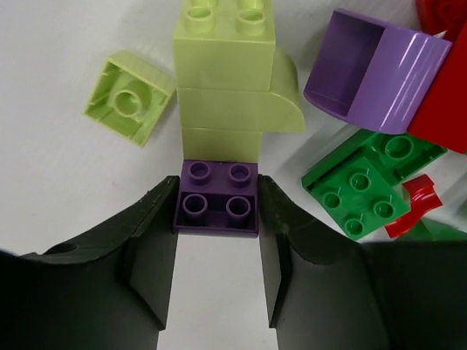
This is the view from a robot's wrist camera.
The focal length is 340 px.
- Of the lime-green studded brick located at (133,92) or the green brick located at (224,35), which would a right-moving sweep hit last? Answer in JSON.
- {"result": "the green brick"}
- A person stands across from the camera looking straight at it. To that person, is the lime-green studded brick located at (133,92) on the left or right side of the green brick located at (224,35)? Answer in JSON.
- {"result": "right"}
